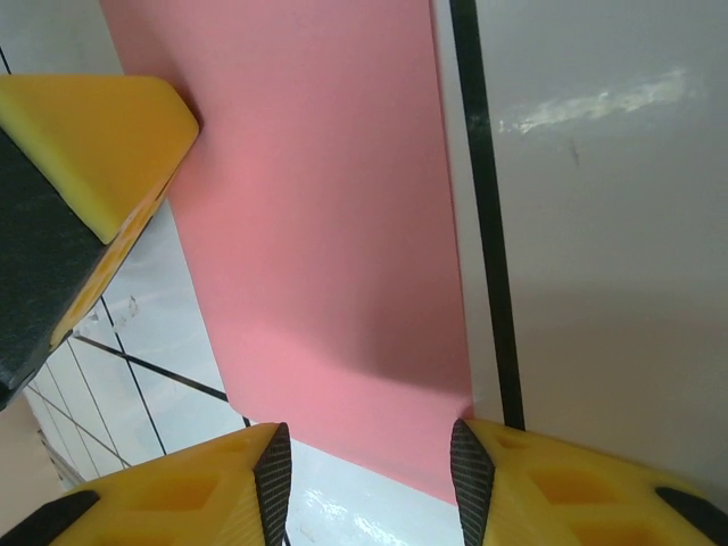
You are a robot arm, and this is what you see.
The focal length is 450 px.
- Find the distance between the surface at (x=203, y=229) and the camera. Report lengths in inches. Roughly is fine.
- 5 in
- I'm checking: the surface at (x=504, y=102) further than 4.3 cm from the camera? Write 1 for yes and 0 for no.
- 1
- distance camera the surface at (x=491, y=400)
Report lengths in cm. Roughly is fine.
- 8 cm
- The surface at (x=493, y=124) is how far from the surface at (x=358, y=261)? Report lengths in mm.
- 39 mm
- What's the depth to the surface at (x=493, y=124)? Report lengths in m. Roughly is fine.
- 0.07 m
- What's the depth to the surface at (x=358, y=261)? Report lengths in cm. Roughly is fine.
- 9 cm
